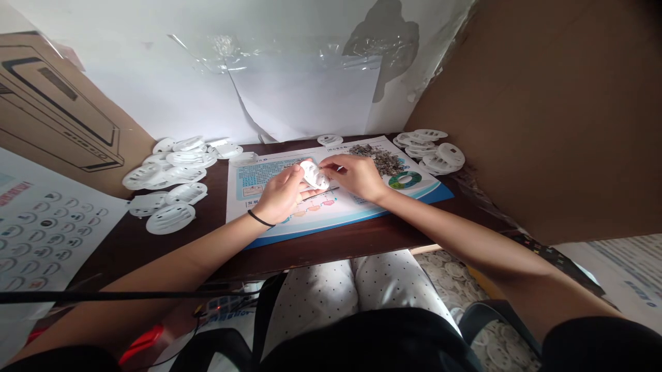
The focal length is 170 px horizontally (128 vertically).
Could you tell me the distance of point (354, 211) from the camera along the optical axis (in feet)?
0.976

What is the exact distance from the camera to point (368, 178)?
0.789 feet

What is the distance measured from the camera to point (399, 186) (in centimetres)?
34.2

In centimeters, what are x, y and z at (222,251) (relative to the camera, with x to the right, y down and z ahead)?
(-13.6, 10.8, 20.8)

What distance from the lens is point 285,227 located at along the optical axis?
0.890 ft

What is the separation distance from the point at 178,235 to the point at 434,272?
3.147ft

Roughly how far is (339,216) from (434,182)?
225mm

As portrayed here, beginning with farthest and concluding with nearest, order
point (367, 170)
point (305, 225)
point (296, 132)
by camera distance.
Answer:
point (296, 132), point (305, 225), point (367, 170)

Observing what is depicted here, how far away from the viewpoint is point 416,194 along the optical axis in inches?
12.65

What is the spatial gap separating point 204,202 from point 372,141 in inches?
17.11

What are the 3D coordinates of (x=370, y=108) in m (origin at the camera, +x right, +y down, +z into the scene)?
(0.098, -0.259, 0.408)

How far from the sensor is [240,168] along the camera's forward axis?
1.238 ft

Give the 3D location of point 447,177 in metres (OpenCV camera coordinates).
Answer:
(0.253, -0.029, 0.357)

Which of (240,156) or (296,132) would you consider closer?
(240,156)

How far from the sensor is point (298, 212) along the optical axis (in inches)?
11.74

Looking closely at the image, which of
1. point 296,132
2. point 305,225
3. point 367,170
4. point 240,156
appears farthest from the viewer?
point 296,132

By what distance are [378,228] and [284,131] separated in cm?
38.8

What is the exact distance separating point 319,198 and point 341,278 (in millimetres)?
269

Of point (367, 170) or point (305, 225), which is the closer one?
point (367, 170)

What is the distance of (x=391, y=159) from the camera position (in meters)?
0.400

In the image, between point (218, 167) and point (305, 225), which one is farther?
point (218, 167)

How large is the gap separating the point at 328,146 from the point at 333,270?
1.346ft

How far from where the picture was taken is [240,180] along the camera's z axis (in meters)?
0.350
